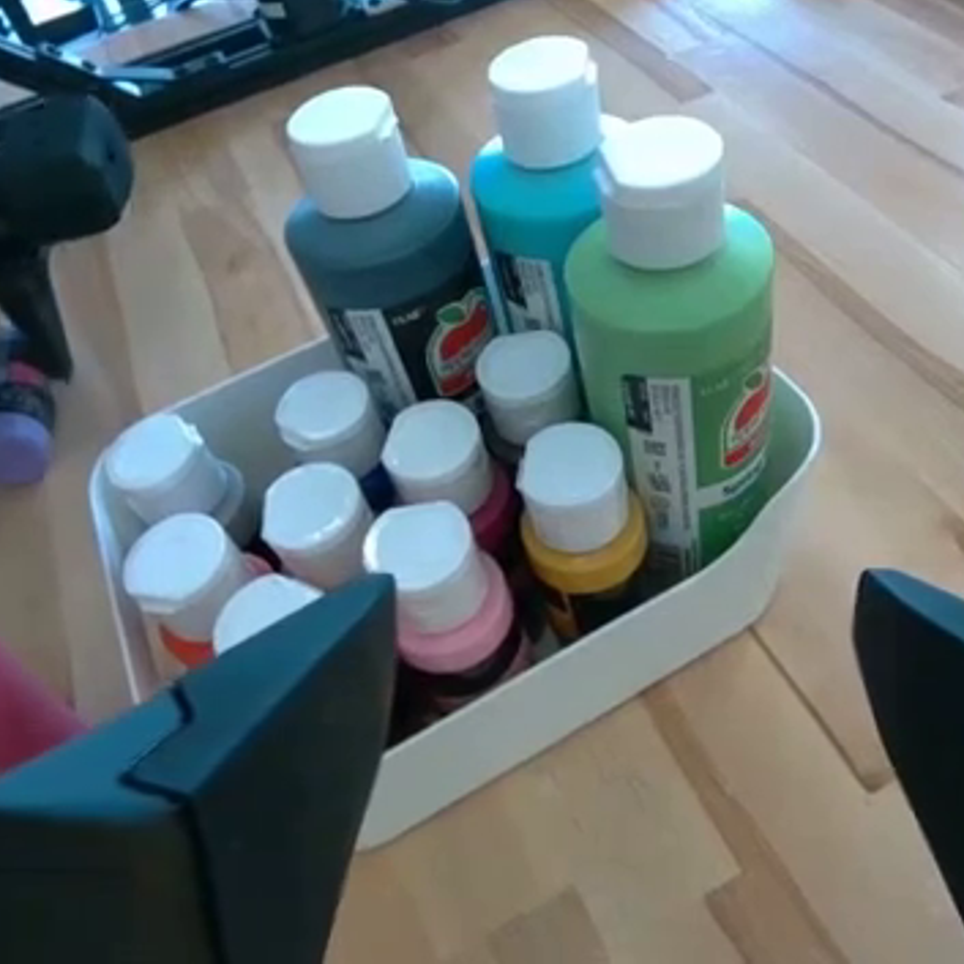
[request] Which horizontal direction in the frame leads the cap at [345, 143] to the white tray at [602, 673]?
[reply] Right.
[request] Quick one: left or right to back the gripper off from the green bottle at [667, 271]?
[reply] Left.
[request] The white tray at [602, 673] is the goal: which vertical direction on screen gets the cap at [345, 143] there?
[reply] Down.
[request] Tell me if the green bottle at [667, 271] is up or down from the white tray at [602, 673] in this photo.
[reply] Up.
